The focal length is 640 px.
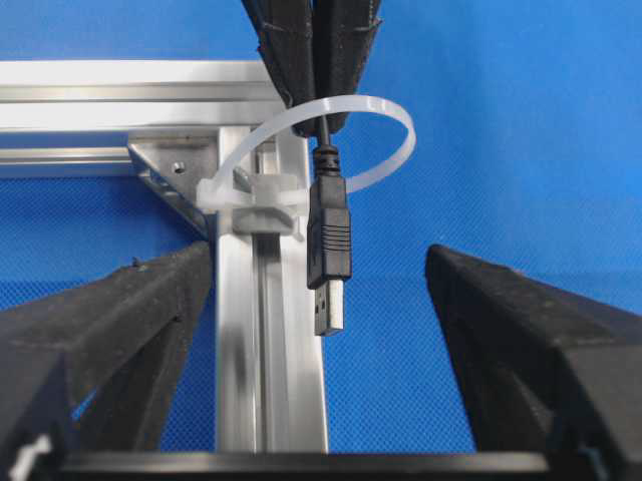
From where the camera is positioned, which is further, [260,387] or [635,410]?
[260,387]

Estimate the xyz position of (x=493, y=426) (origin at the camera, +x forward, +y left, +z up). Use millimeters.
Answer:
(118, -34, -35)

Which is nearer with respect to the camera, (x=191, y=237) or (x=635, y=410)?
(x=635, y=410)

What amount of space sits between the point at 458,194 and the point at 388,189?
0.085 feet

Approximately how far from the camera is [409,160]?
0.785 ft

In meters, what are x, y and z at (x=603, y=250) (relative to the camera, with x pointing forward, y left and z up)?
(0.227, -0.105, -0.005)

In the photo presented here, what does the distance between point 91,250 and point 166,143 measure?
4.3 centimetres

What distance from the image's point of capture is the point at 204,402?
0.631ft

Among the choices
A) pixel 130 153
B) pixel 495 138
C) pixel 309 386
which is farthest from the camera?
pixel 495 138

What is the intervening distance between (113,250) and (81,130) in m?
0.041

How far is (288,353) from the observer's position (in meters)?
0.174

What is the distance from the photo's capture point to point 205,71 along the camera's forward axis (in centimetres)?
21.8

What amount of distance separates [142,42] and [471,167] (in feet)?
0.457

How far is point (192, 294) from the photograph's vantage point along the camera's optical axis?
0.468ft

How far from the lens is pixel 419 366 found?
202mm

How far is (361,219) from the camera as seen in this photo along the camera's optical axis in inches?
8.88

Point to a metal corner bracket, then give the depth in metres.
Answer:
(167,170), 0.205 metres

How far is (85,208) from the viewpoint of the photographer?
220mm
